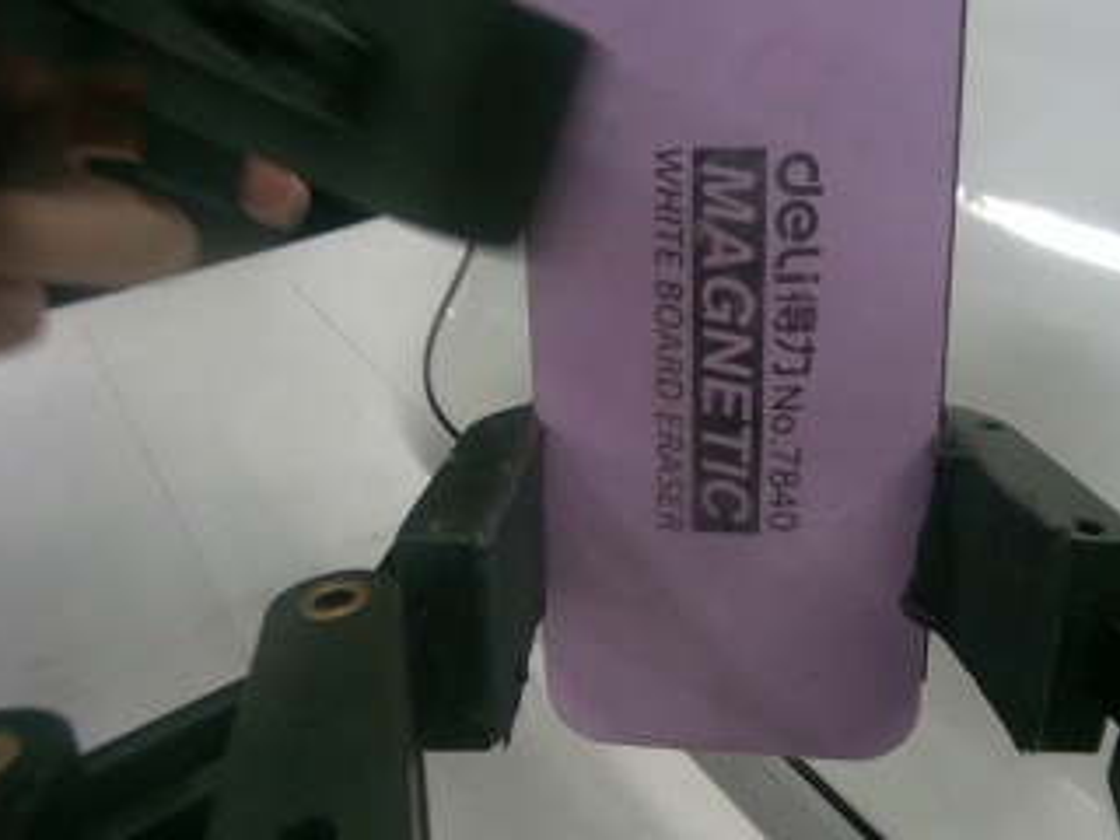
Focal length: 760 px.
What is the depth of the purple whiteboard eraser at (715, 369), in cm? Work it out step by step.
Real size ≈ 4.8 cm
Edge pixels: (537, 360), (939, 381)
Size in the image = √((939 - 537)² + (381 - 360)²) = 403 px
Distance = focal length · real size / size in the image = 760 · 4.8 / 403 = 9.1 cm
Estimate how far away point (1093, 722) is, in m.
0.072
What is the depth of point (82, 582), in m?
0.251
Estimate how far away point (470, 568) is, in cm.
6.9
